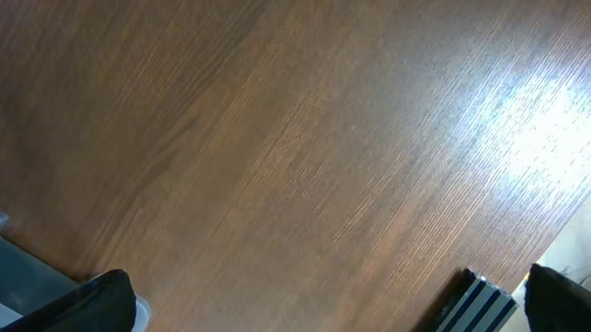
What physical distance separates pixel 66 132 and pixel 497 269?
46.5cm

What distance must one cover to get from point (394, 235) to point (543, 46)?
0.239 m

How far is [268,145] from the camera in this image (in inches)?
14.81

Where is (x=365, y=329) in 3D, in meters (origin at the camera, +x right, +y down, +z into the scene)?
(0.078, 0.179, 0.419)

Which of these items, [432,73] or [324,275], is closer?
[432,73]

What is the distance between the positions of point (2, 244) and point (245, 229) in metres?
0.243

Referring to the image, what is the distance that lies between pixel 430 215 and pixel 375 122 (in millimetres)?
115

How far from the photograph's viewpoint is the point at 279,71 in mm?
361

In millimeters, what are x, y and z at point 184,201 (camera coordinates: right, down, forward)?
(-111, 36, 389)

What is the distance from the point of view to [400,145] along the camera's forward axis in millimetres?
376

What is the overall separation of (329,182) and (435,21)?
187mm

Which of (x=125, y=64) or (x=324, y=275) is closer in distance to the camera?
(x=125, y=64)

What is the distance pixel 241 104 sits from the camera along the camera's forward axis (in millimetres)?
368

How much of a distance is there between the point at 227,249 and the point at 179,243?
0.049 m

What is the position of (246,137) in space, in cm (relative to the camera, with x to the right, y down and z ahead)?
(-4.7, -2.8, 37.5)

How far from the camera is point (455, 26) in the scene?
0.351 m

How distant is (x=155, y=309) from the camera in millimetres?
415

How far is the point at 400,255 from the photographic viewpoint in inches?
15.77

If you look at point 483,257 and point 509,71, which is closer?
point 509,71

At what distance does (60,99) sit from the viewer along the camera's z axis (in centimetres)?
36.8

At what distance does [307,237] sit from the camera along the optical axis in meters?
0.397
